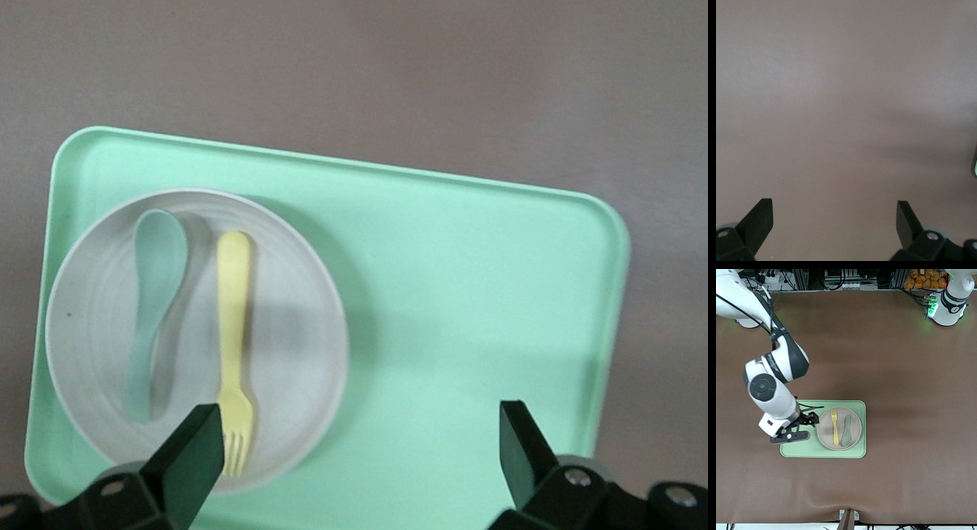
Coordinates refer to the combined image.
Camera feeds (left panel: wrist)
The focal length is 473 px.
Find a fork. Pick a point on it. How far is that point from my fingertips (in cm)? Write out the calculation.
Where the fingertips would meet: pixel (361, 411), depth: about 16.4 cm
Fork: pixel (234, 335), depth: about 31.1 cm
Forward = object depth - fingertip depth = 31.1 - 16.4 = 14.7 cm
Right of the fingertips: about -9.4 cm
Down from the fingertips: about 0.4 cm
Distance = sqrt(forward^2 + right^2 + down^2) = sqrt(14.7^2 + (-9.4)^2 + 0.4^2) = 17.5 cm
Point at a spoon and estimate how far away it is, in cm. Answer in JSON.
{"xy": [152, 299], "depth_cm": 30.3}
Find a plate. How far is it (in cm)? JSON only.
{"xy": [293, 324], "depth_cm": 31.4}
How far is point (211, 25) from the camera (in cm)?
31.3
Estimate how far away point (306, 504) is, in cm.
32.2
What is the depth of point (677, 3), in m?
0.291
